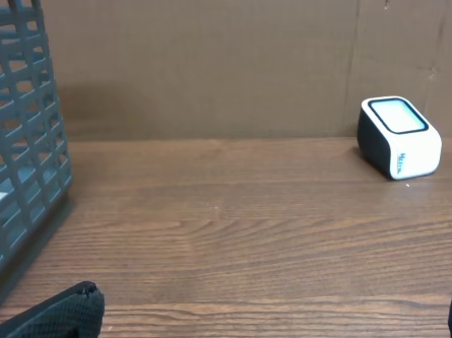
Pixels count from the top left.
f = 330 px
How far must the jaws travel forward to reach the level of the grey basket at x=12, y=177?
18.9 cm
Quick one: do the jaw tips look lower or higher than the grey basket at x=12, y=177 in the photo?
lower
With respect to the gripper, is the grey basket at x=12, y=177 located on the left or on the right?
left
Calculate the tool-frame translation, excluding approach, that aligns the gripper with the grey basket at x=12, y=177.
22.6 cm to the left, 4.9 cm down
